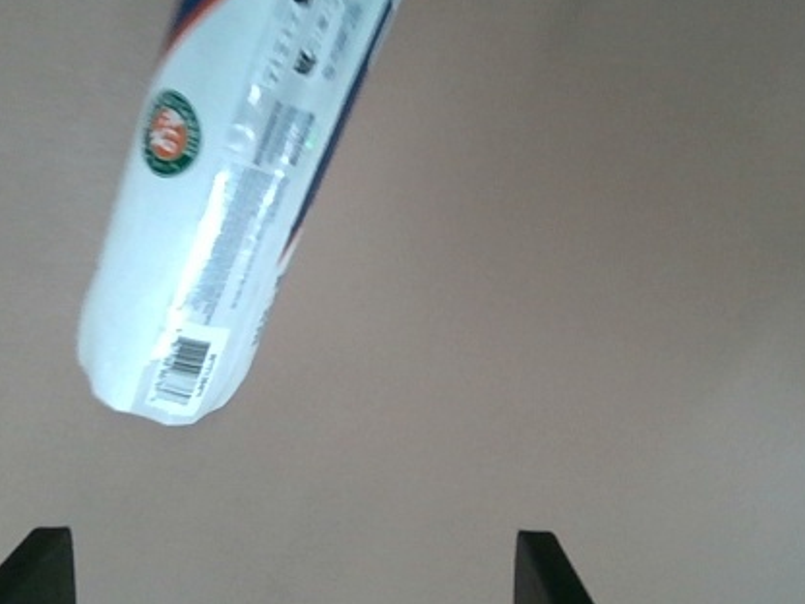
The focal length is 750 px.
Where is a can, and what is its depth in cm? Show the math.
Location: (240, 148)
Edge pixels: (140, 116), (317, 183)
Span in the image = √((317 - 140)² + (183 - 116)²) = 189 px
Actual span ≈ 6.8 cm
Depth = focal length × actual span / span in the image = 750 × 6.8 / 189 = 27.0 cm
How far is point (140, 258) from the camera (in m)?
0.278
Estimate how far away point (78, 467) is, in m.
0.392
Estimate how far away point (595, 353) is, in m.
0.383
